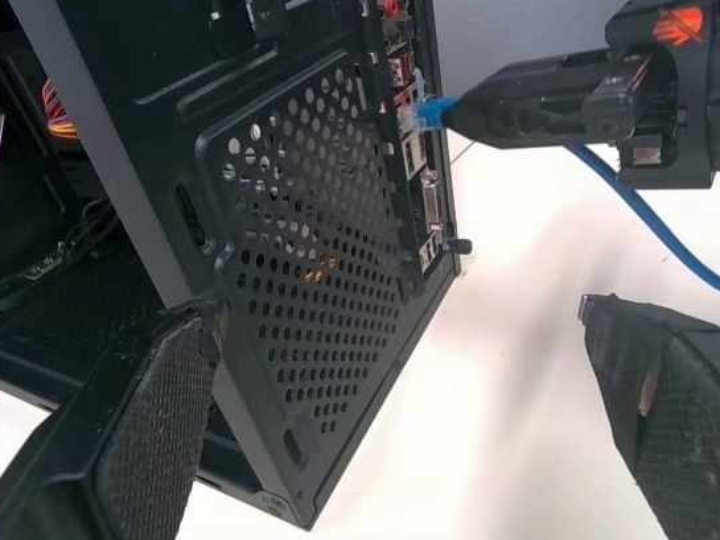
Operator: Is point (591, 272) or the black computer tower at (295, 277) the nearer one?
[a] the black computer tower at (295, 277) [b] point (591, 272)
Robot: a
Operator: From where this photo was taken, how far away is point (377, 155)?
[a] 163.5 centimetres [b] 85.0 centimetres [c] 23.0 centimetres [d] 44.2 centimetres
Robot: c
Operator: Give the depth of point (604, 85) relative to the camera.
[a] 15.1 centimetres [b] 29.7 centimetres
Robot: a
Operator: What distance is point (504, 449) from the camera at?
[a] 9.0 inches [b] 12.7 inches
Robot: a
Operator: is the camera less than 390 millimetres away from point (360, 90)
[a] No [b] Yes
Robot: b
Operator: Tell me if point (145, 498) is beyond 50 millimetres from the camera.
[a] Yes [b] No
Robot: a
